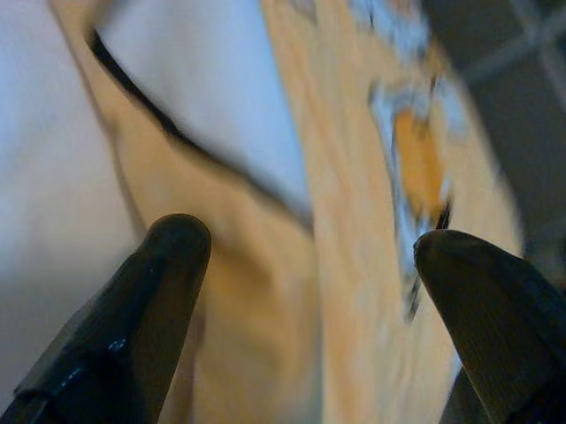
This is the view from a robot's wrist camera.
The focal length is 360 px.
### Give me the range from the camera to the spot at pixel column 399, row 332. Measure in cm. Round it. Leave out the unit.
22

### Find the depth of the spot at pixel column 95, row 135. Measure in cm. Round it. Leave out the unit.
13

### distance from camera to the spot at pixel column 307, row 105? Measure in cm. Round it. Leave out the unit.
23

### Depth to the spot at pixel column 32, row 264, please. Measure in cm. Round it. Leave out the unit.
10

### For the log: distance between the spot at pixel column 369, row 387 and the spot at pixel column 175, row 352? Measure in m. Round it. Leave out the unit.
0.14

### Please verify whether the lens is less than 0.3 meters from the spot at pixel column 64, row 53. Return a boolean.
true

